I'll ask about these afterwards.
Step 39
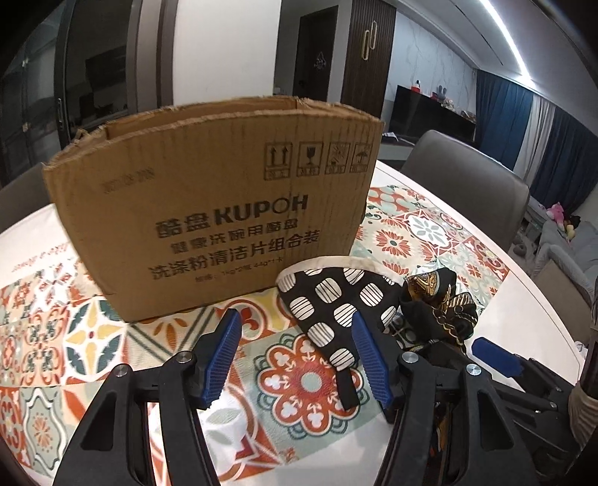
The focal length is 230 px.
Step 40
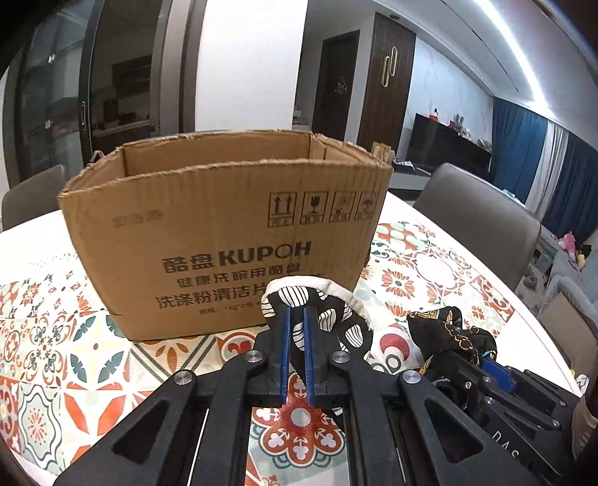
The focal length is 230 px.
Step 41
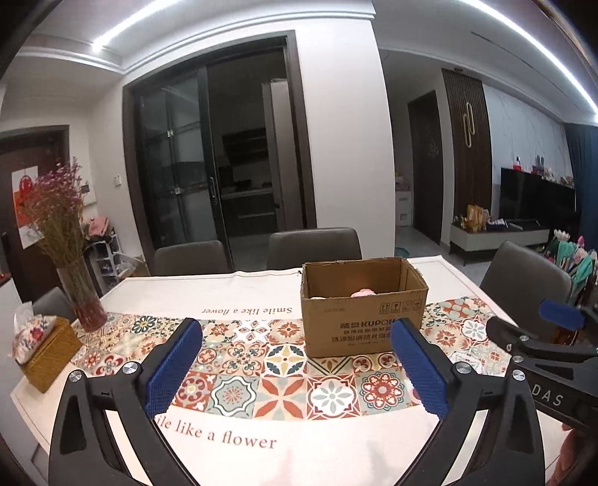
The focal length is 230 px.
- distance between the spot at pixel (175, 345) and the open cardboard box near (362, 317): 35 cm
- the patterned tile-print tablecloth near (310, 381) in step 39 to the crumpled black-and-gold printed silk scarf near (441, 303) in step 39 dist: 12 cm
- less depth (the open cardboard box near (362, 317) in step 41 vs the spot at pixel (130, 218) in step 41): The open cardboard box near (362, 317) in step 41
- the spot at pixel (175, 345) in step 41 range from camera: 9 cm
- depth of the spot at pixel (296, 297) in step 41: 67 cm
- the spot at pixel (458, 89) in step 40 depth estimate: 221 cm
